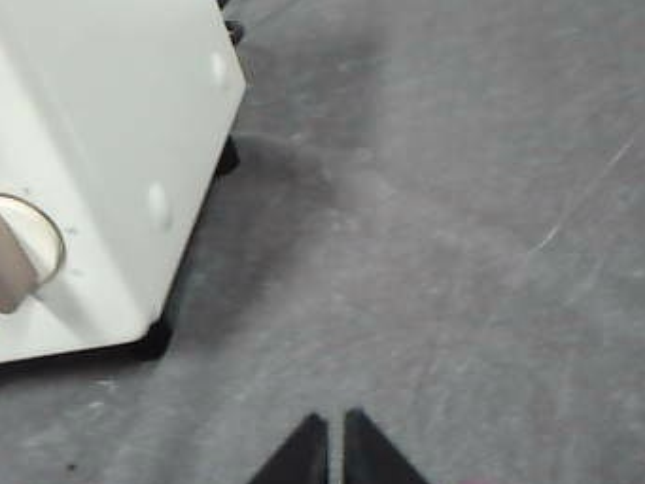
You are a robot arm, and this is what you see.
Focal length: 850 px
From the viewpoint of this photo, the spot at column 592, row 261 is 13 inches away.
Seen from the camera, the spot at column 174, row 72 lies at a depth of 15 inches.
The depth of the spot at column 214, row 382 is 13 inches.
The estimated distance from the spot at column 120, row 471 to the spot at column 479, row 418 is 5 inches.
